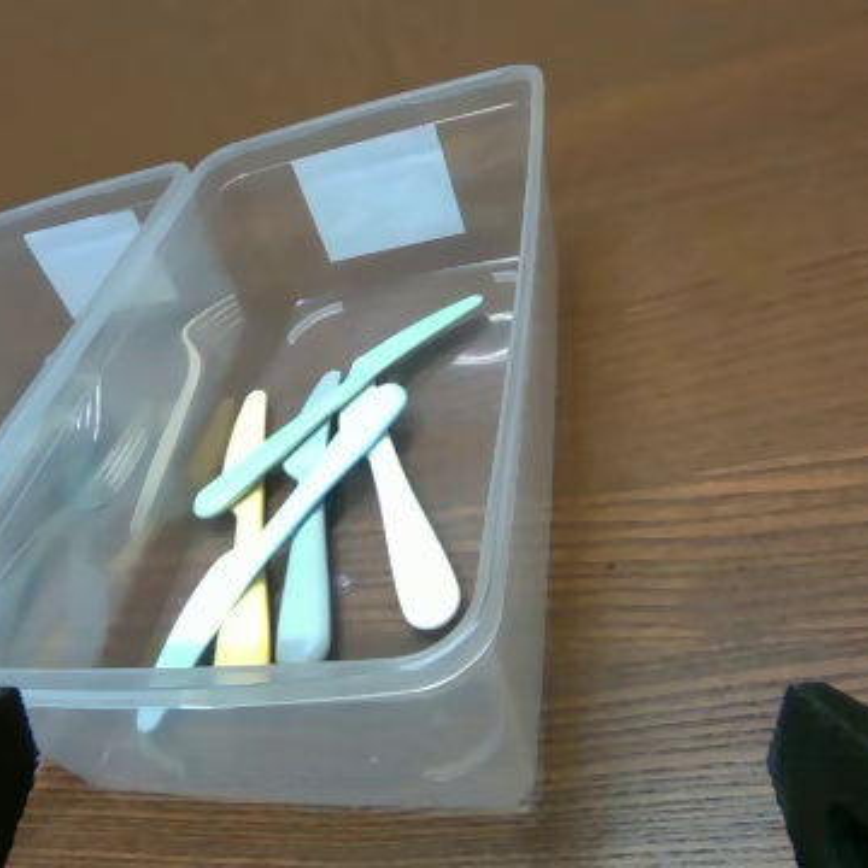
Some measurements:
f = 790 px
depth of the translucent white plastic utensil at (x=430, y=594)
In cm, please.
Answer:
28.0 centimetres
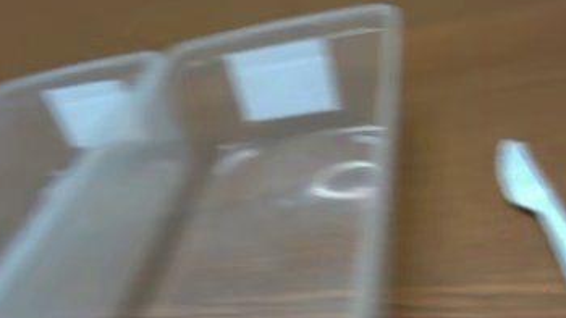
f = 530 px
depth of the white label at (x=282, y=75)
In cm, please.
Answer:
42.8 centimetres
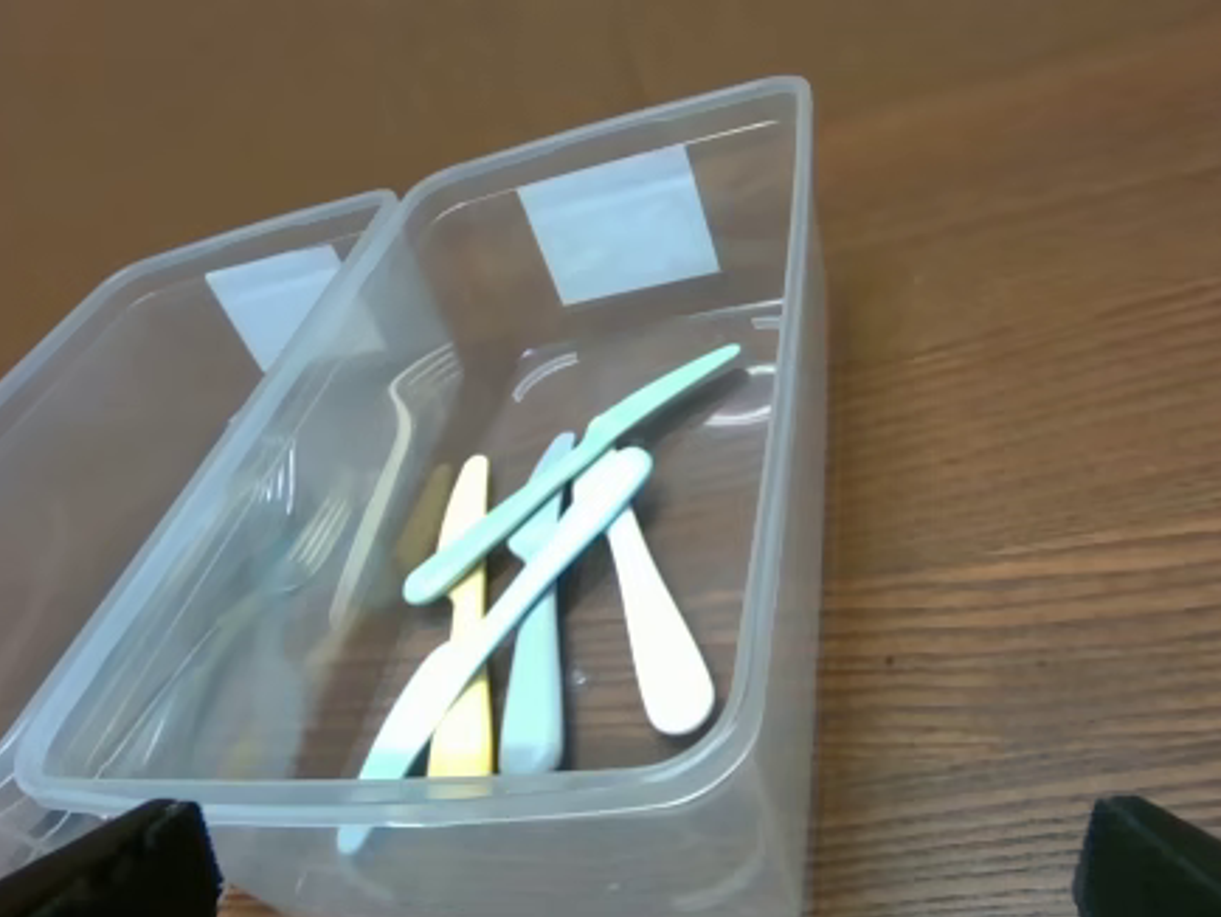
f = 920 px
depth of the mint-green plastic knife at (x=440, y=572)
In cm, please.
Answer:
35.5 centimetres
